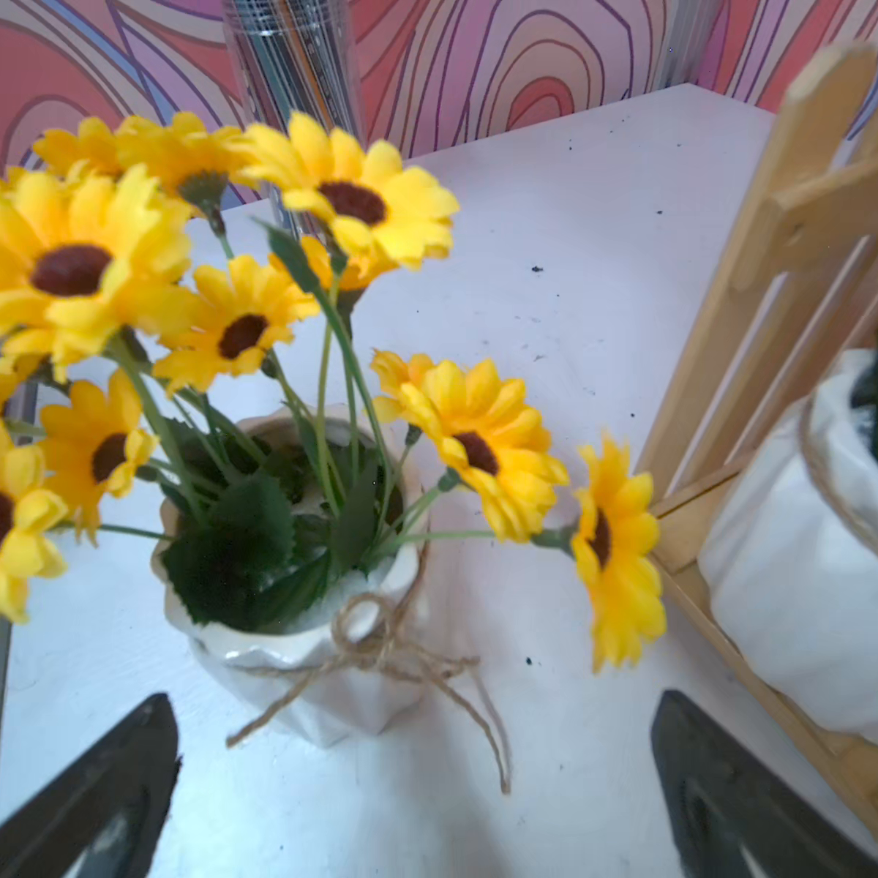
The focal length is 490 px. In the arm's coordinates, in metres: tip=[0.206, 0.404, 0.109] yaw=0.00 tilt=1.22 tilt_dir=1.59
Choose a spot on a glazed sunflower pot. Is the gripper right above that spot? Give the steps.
Glazed sunflower pot: at (352, 699)
Where the gripper would land: (432, 809)
Error right in the image ≈ -0.023 m
Error up in the image ≈ 0.019 m
Image right, in the arm's axes = (cos(yaw), sin(yaw)) = (cos(0.00), sin(0.00)) = (1.000, 0.000)
Image up, in the arm's axes = (-sin(yaw), cos(yaw)) = (0.000, 1.000)
Move = error right × image right + error up × image up = -0.023 × (1.000, 0.000) + 0.019 × (0.000, 1.000) = (-0.023, 0.019) m
Goal = tip + move = (0.206, 0.404) + (-0.023, 0.019) = (0.183, 0.423) m
Distance to move = √((-0.023)² + 0.019²) = 0.030 m
Lined up (within 0.02 m)? 0.030 ≥ 0.02, so no
